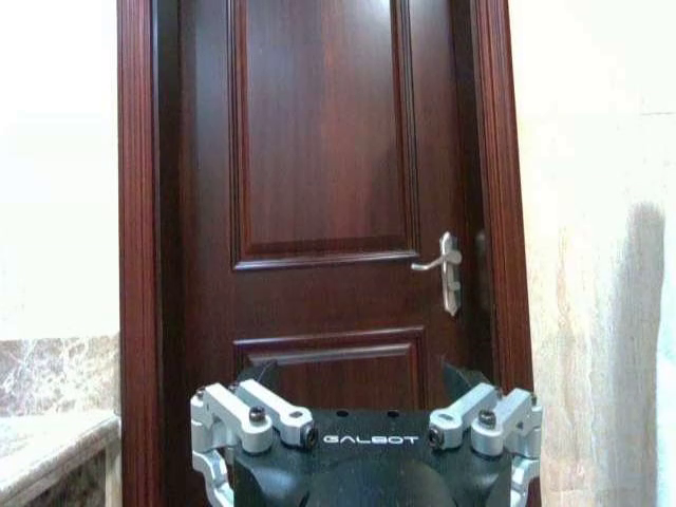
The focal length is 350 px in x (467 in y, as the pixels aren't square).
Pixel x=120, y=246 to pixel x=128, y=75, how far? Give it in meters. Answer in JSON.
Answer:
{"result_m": 0.273}
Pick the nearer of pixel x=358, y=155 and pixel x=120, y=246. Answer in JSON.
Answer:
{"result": "pixel x=120, y=246"}
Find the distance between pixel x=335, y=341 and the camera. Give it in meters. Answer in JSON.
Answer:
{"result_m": 0.813}
